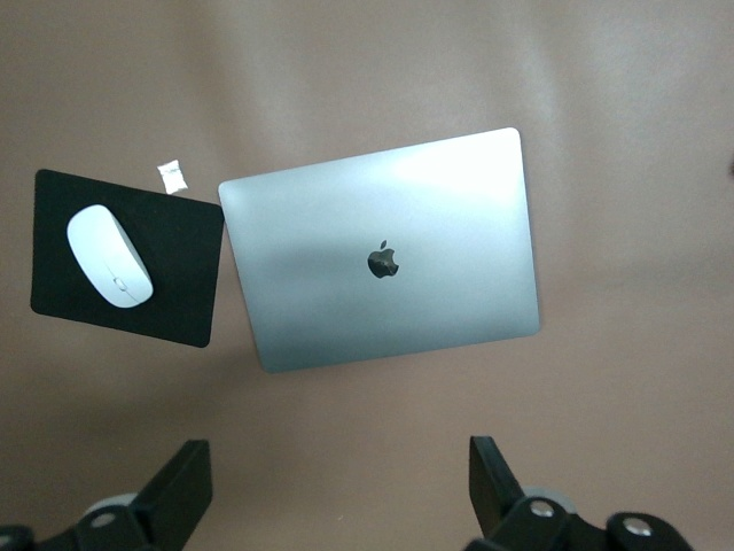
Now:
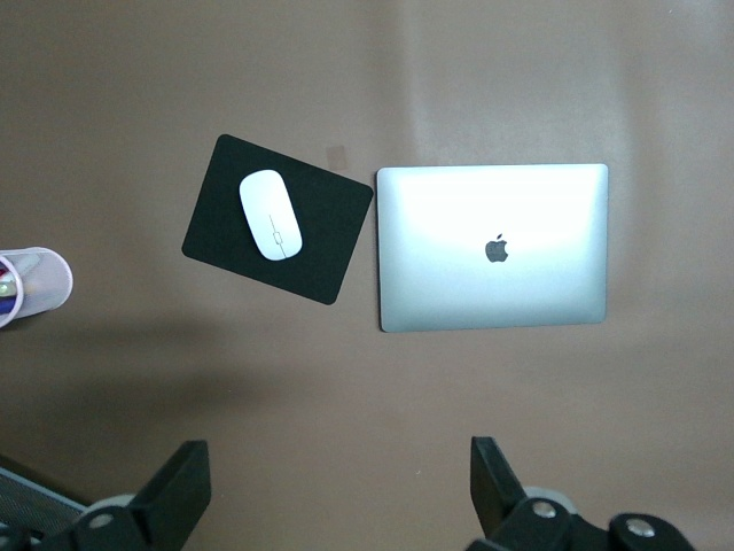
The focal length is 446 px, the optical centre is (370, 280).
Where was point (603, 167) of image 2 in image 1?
[513, 131]
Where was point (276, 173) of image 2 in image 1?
[105, 208]
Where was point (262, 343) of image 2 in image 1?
[140, 397]
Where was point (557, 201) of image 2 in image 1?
[455, 187]
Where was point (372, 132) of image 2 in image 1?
[206, 138]
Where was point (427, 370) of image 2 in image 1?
[328, 408]
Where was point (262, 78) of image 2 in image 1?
[64, 95]
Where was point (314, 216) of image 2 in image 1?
[163, 250]
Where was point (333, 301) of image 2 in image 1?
[206, 343]
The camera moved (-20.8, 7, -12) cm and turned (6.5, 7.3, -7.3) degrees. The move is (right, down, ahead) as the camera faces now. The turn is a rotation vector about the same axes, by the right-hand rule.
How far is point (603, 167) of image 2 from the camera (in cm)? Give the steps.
Same point in image 1: (513, 131)
Lens distortion: small
Without the rotation = (513, 131) rotated by (-6.5, -7.3, 7.3) degrees = (463, 204)
Shift in x = 463 - 603 = -140 px
Pixels from centre = 463 - 370 = 93 px
Depth = (focal length * move right - pixels from centre * move ahead) / shift = (446 * (-20.8) - 93 * (-12)) / (-140) = (-9276.8 - (-1116)) / (-140) = -8160.8 / (-140) = 58.3 cm
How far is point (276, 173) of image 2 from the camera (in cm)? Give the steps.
Same point in image 1: (105, 208)
Lens distortion: small
Without the rotation = (105, 208) rotated by (-6.5, -7.3, 7.3) degrees = (36, 216)
Shift in x = 36 - 276 = -240 px
Pixels from centre = 36 - 370 = -334 px
Depth = (focal length * move right - pixels from centre * move ahead) / shift = (446 * (-20.8) - (-334) * (-12)) / (-240) = (-9276.8 - 4008) / (-240) = -13284.8 / (-240) = 55.4 cm
